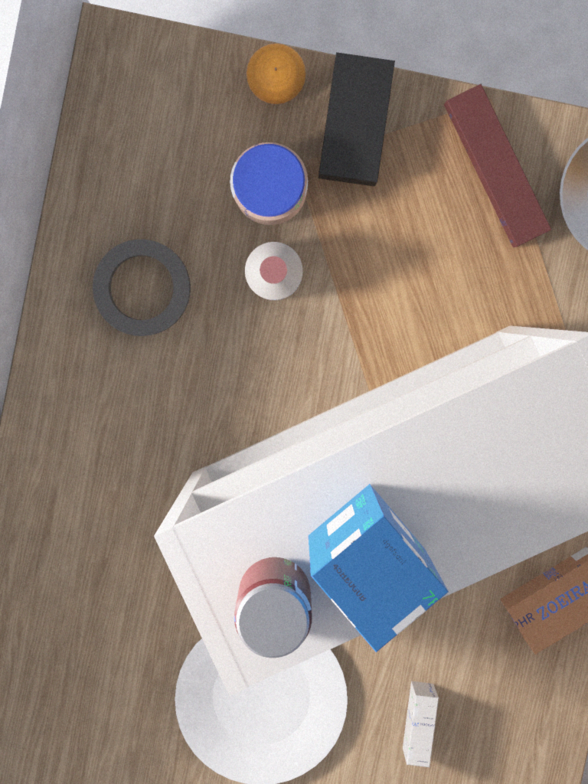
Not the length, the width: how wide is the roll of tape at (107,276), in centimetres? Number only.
11
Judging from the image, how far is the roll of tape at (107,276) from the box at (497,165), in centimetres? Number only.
47
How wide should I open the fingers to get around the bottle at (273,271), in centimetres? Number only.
6
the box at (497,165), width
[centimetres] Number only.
5
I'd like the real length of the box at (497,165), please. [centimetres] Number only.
19
